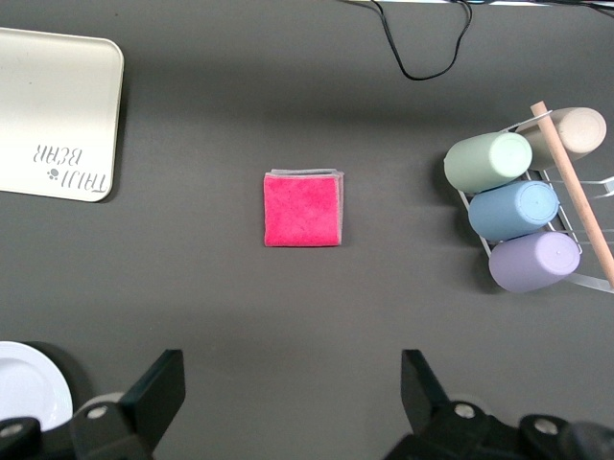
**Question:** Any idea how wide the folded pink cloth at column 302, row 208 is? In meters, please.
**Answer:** 0.124 meters.

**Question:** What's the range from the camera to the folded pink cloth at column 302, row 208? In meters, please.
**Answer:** 0.584 meters.

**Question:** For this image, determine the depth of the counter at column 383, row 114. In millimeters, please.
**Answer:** 590 millimeters.

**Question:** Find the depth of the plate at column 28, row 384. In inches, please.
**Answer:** 24.9 inches.

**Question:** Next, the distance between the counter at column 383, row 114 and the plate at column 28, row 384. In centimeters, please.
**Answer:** 75.2 centimeters.

